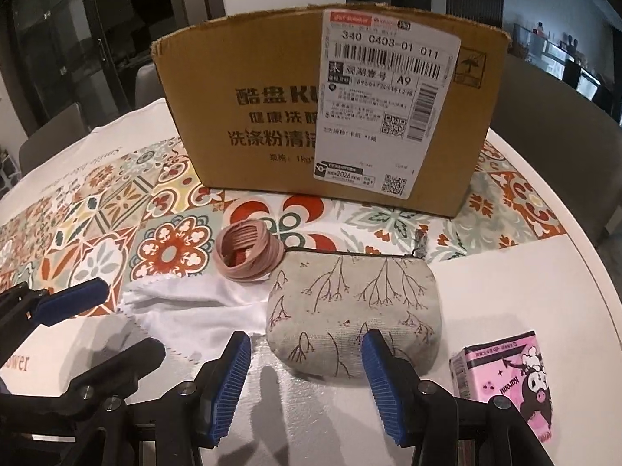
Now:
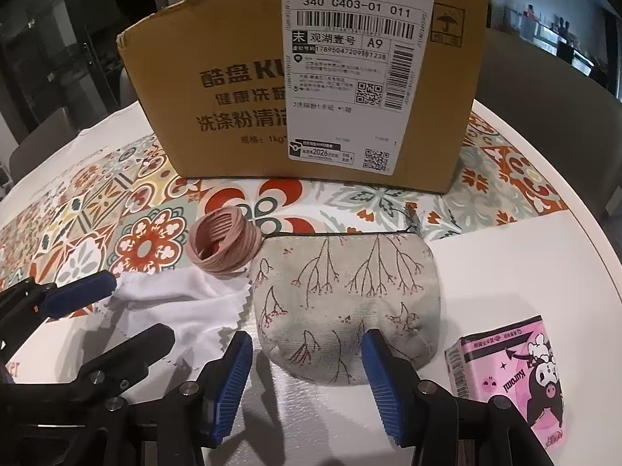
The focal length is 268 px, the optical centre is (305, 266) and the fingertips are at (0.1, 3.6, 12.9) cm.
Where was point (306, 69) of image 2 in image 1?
[338, 98]
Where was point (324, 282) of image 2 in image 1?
[335, 292]
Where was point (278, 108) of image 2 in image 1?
[308, 131]
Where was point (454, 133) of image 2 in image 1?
[466, 164]
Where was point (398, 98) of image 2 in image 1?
[419, 131]
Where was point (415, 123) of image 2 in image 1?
[432, 155]
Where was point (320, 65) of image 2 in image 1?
[352, 95]
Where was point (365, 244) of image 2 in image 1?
[374, 264]
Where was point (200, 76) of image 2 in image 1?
[235, 93]
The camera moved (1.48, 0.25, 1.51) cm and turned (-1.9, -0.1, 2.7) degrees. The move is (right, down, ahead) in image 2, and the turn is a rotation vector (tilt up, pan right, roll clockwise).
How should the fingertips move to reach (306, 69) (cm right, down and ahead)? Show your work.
Match in image 1: (338, 98)
Lens distortion: too large to triangulate
Depth ≈ 11.7 cm
Right of the camera ≈ 0.0 cm
Down from the camera ≈ -10.7 cm
From the fingertips = (right, down, depth) - fingertips = (0.0, -10.7, 11.7) - (0.1, 3.6, 12.9) = (-0.1, -14.3, -1.2) cm
Is that point where the fingertips would close? no
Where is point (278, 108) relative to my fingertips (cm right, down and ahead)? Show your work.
Match in image 1: (308, 131)
Lens distortion: too large to triangulate
Depth ≈ 14.3 cm
Right of the camera ≈ -1.7 cm
Down from the camera ≈ -9.6 cm
From the fingertips = (right, down, depth) - fingertips = (-1.7, -9.6, 14.3) - (0.1, 3.6, 12.9) = (-1.8, -13.2, 1.4) cm
Is that point where the fingertips would close? no
